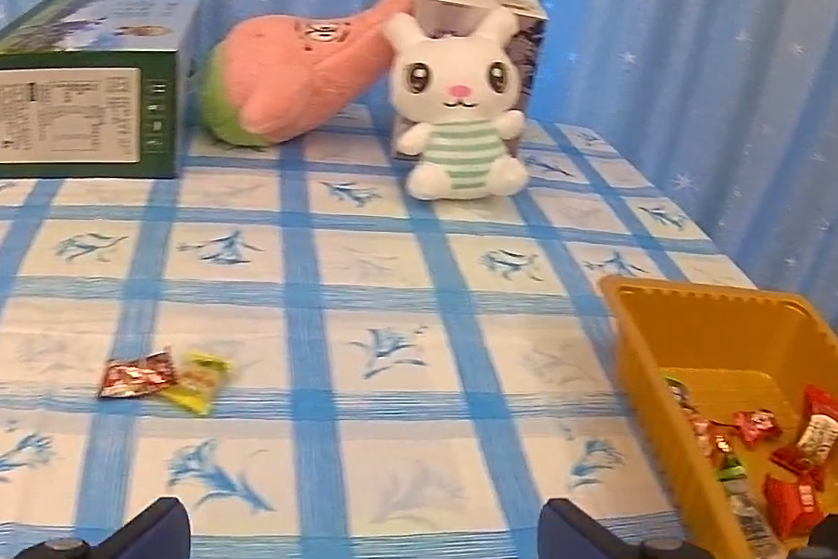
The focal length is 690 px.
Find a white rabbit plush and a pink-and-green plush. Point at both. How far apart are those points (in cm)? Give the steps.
White rabbit plush: at (458, 87), depth ≈ 60.9 cm
Pink-and-green plush: at (278, 75), depth ≈ 64.8 cm
Difference in the image plane ≈ 17.4 cm
Depth difference = 64.8 - 60.9 = 3.9 cm
Distance = sqrt(difference in the image plane^2 + depth difference^2) = sqrt(17.4^2 + 3.9^2) = 17.8 cm
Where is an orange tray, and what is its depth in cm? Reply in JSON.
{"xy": [742, 347], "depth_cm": 51.5}
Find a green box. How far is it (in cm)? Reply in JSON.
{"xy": [82, 83], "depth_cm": 56.4}
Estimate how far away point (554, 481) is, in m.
0.414
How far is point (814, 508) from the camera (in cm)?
38.2
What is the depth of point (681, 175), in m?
0.947
